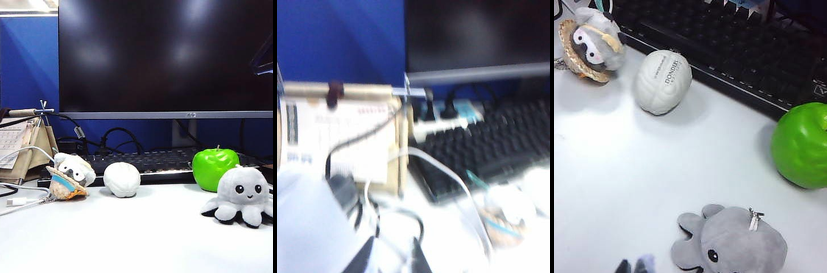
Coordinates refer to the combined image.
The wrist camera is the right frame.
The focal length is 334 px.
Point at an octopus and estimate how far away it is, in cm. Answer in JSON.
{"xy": [734, 258], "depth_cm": 22.5}
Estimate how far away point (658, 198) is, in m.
0.299
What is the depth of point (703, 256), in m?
0.243
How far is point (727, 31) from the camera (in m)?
0.428
